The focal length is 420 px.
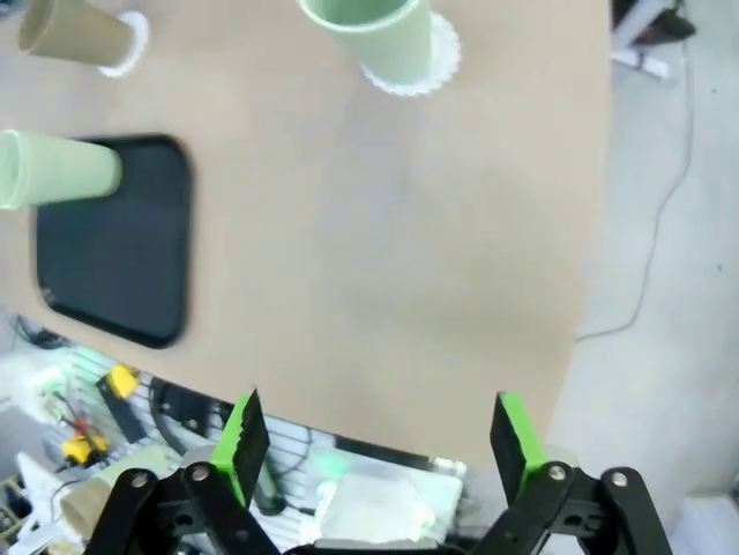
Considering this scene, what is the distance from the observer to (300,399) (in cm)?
45.8

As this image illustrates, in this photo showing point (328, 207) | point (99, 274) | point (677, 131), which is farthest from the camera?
point (677, 131)

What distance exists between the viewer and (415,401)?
42.8 centimetres

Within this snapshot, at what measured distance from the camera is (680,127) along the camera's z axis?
3.367 ft

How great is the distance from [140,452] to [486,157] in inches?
30.69

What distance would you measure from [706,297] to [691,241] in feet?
0.67

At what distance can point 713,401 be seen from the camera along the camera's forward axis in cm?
113.4

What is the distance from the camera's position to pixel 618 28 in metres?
0.87

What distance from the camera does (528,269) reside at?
0.38m

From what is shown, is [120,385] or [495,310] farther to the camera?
[120,385]

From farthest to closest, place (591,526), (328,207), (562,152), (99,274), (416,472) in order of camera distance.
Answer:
(416,472)
(99,274)
(328,207)
(562,152)
(591,526)

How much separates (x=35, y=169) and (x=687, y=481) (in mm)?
2033

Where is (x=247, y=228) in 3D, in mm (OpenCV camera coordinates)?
(-132, -65, 435)

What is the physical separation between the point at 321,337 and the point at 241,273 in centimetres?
11.2

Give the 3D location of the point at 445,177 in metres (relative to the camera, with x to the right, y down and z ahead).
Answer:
(0.070, -0.105, 0.382)

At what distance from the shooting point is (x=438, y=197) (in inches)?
15.21

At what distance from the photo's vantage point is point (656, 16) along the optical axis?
2.477ft

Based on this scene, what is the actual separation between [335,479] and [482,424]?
12.30 inches

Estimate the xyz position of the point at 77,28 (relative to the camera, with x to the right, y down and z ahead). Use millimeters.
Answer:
(-328, -292, 319)

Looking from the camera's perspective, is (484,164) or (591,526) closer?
(591,526)

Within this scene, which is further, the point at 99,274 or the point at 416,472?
the point at 416,472

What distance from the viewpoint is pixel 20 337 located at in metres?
0.73

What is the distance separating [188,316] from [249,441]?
0.40m
